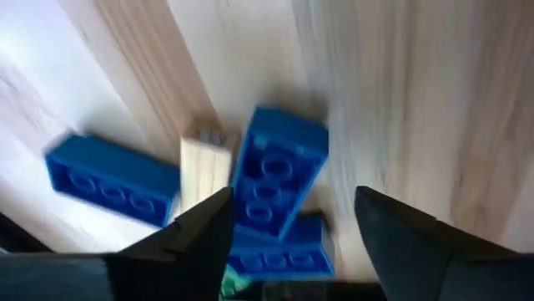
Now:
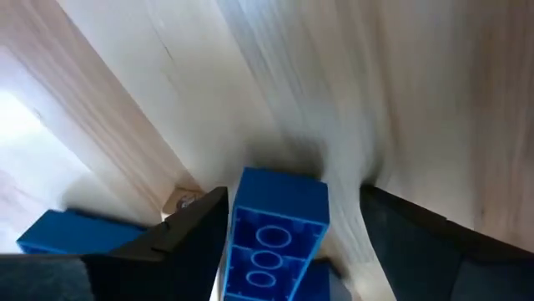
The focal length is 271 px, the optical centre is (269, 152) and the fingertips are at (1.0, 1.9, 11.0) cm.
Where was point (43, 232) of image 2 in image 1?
[68, 150]
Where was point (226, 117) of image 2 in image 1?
[262, 63]
